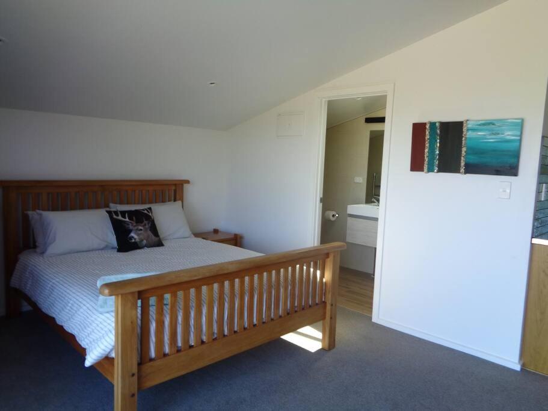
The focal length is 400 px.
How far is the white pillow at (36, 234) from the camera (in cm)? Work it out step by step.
Endpoints: (33, 210), (39, 253)
Actual span ≈ 32.7 cm
Apparent span = √((39 - 33)² + (253 - 210)²) = 43 px
Depth = focal length · actual span / apparent span = 400 · 32.7 / 43 = 304.2 cm
